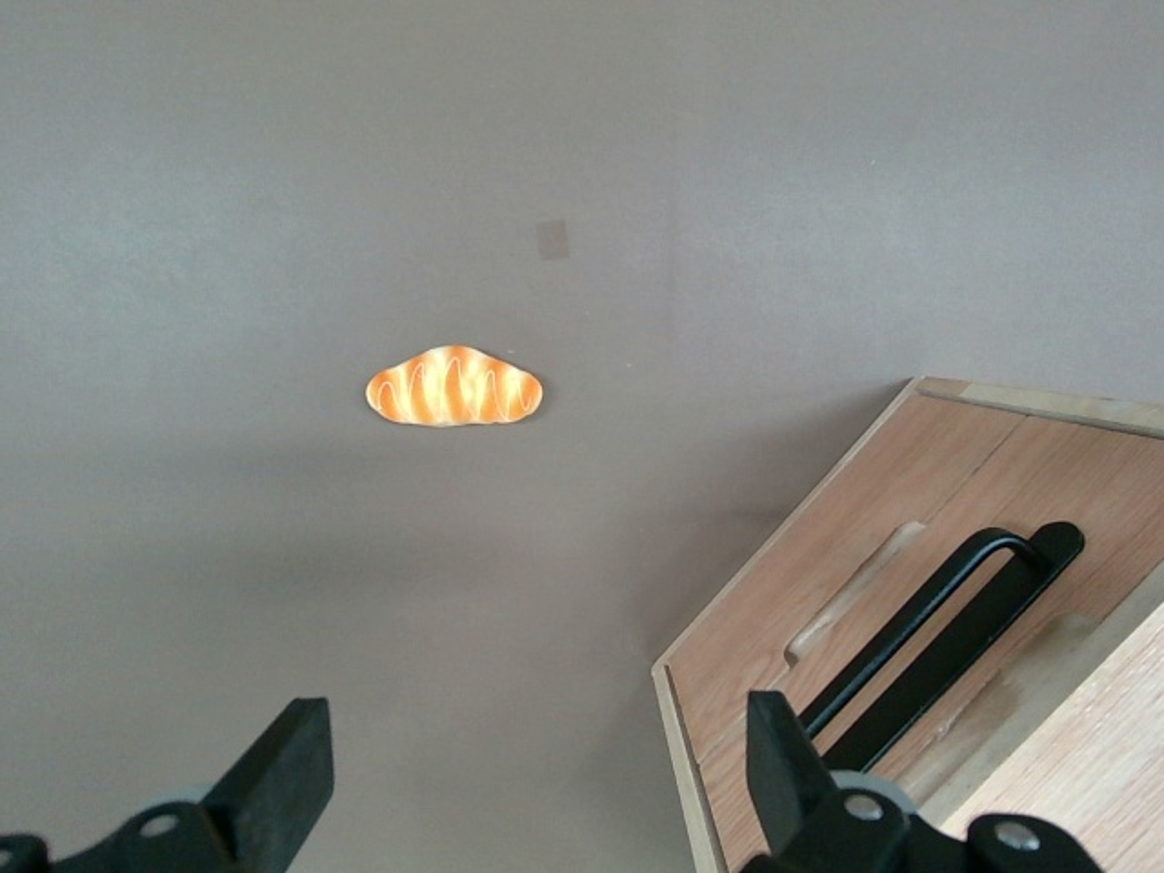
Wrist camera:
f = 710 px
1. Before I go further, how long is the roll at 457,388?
~0.141 meters
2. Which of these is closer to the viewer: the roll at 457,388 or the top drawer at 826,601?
the top drawer
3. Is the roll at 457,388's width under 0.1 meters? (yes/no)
yes
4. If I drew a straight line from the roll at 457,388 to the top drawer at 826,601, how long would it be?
~0.318 meters
